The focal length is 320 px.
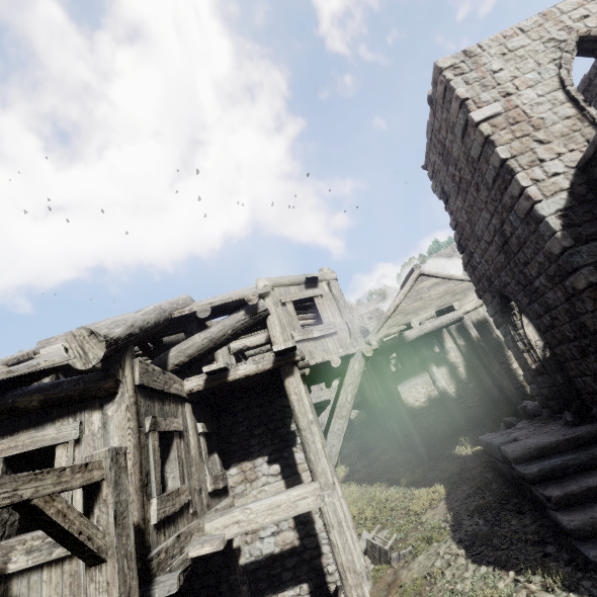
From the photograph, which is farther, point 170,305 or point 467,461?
point 467,461

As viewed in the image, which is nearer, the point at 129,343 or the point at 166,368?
the point at 129,343

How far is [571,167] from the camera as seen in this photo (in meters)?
7.02

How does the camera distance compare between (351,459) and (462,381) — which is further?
(351,459)

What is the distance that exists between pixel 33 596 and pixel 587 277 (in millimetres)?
9898

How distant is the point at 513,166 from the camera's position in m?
7.39

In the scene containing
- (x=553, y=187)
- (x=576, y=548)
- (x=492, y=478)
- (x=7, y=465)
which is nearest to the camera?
(x=7, y=465)

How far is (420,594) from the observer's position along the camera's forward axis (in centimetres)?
640

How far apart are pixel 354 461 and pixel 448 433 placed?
6.84 meters

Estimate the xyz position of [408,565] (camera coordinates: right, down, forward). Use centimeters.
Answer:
(257, 624, 756)

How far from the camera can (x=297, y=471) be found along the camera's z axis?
8.39m

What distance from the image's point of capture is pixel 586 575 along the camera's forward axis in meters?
5.10

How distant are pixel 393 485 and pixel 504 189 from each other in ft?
38.9

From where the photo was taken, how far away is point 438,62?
8822 millimetres

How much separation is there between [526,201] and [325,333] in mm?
5995

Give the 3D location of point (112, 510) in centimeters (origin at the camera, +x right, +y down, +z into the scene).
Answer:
(-170, 195, 300)

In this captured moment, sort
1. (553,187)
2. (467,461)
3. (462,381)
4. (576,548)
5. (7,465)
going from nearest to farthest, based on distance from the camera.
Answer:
(7,465) < (576,548) < (553,187) < (467,461) < (462,381)

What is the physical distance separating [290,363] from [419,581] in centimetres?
518

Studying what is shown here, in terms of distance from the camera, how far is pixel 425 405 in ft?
53.6

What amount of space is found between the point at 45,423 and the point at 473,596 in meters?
7.62

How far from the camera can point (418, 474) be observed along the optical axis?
12457 mm

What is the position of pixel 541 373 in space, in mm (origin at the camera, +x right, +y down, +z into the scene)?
(7648, 2374, 10104)

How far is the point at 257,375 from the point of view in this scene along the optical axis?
8.09 m
